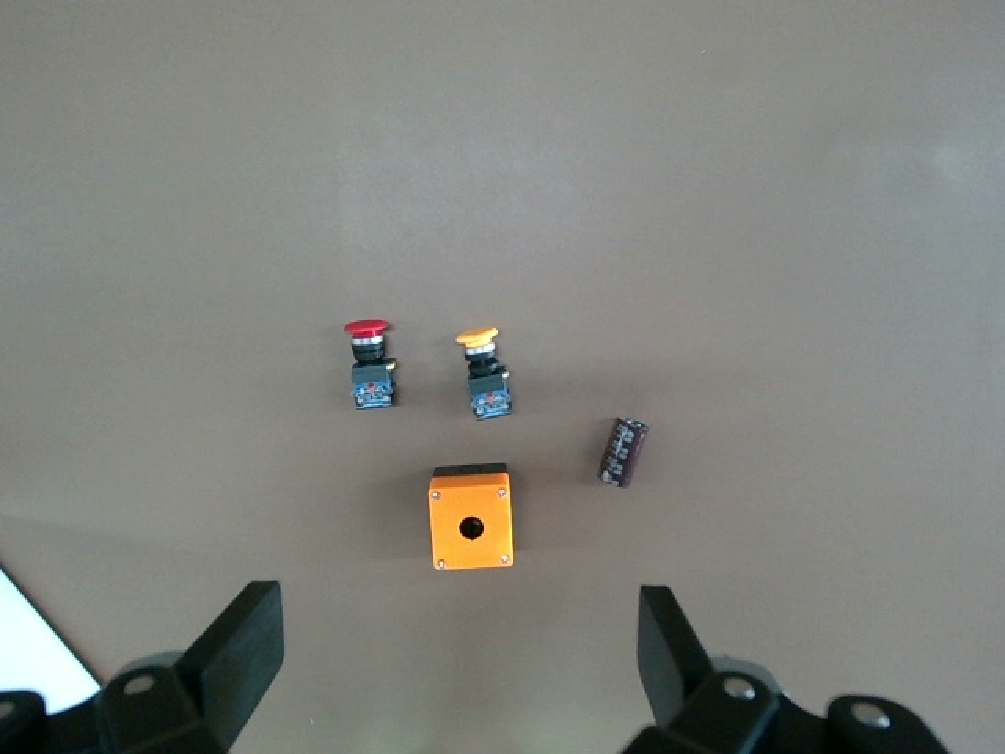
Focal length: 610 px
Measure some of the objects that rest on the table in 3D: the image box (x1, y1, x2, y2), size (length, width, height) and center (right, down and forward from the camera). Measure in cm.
yellow push button switch: [429, 463, 515, 570], [8.3, 7.1, 6.3], [-2.9, 12.4, 56.9] cm
black cylindrical capacitor: [598, 418, 649, 487], [6.4, 2.9, 2.6], [11.4, 7.1, 58.1] cm

